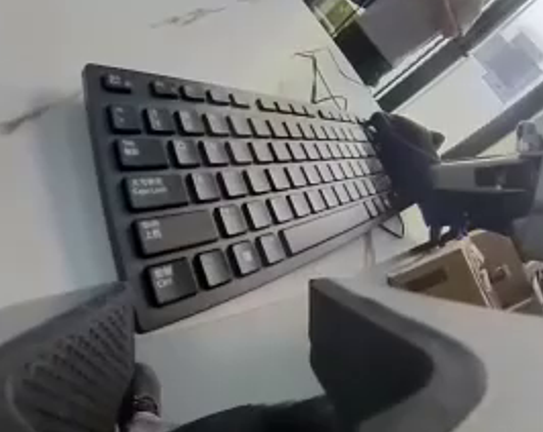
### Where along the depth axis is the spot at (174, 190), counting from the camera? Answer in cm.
Somewhere near 13.4 cm.

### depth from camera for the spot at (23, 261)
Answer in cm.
It's about 9.5 cm away.

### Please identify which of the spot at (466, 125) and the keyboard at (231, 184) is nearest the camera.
It's the keyboard at (231, 184).

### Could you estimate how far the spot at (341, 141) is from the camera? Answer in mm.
Maybe 291 mm.

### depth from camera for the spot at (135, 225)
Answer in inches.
I'd estimate 4.6 in.

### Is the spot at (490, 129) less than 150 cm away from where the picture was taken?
No.

